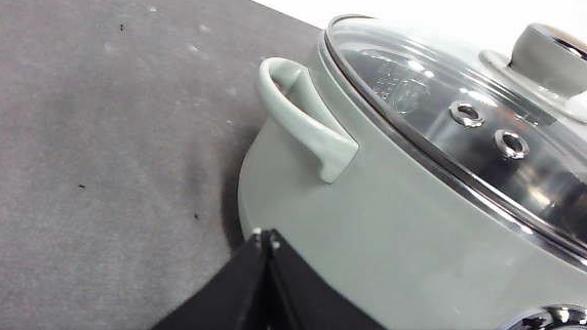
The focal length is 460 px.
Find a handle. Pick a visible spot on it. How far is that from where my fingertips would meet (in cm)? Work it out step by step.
Where the fingertips would meet: pixel (266, 245), depth ≈ 13.3 cm
Handle: pixel (314, 127), depth ≈ 21.8 cm
Ahead = object depth - fingertip depth = 21.8 - 13.3 = 8.5 cm
Right of the fingertips ≈ 2.3 cm
Down from the fingertips ≈ -3.8 cm
Total distance = sqrt(ahead^2 + right^2 + down^2) = sqrt(8.5^2 + 2.3^2 + (-3.8)^2) = 9.6 cm
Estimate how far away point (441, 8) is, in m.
0.821
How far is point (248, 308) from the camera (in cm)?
9.3
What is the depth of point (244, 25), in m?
0.649
